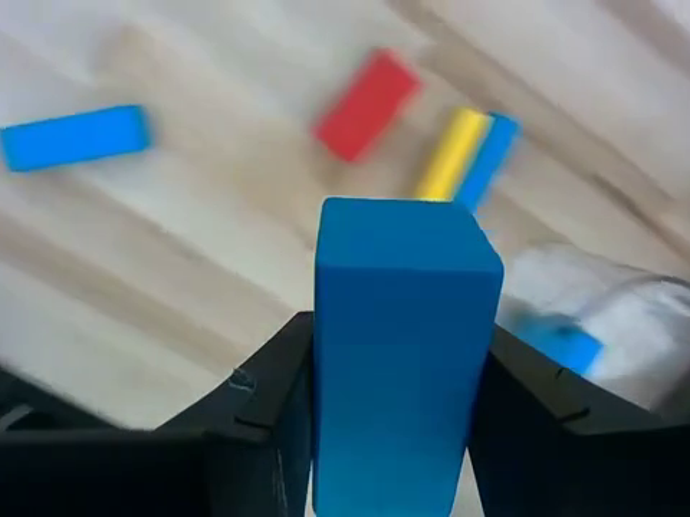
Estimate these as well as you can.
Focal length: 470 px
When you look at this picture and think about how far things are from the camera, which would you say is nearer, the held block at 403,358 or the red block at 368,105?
held block
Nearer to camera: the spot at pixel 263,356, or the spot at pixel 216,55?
spot at pixel 263,356
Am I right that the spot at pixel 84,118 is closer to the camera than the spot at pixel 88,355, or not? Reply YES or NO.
YES.
